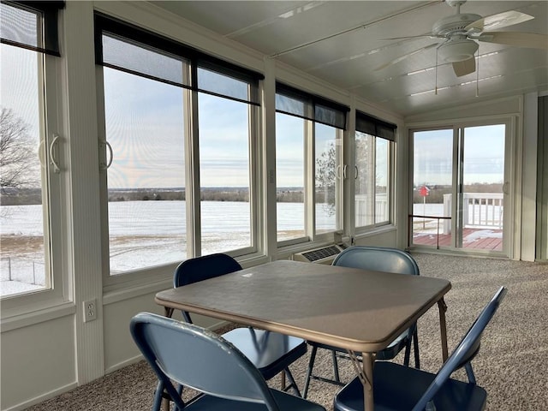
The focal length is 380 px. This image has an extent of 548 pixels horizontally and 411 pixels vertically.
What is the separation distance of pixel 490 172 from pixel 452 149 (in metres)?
0.69

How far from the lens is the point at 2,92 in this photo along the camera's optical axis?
78.1 inches

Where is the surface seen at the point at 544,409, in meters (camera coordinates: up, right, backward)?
(-1.07, 1.42, -1.97)

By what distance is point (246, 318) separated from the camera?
1.27 meters

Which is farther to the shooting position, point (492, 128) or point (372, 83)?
point (492, 128)

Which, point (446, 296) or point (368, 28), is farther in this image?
point (446, 296)

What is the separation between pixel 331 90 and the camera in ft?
15.5

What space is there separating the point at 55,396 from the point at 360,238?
418 centimetres

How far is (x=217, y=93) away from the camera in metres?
3.21

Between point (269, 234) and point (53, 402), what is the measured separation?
86.3 inches

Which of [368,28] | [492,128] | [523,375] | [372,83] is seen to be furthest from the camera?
[492,128]

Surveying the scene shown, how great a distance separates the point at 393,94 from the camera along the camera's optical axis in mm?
5324

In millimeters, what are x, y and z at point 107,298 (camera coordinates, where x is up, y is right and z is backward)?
(-593, -1064, -2396)

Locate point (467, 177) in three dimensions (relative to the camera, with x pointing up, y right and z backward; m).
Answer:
(0.47, 3.23, -6.29)

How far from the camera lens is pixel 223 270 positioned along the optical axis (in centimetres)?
206

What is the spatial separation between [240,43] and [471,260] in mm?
4891

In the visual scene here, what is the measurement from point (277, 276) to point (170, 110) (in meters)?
1.71

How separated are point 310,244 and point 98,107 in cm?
279

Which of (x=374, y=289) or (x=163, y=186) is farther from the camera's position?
(x=163, y=186)

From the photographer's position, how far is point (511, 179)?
592cm

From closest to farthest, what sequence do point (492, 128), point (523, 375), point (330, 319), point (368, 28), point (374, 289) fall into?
point (330, 319) < point (374, 289) < point (523, 375) < point (368, 28) < point (492, 128)

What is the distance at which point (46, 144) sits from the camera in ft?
7.06

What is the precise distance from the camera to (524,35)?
2350 millimetres
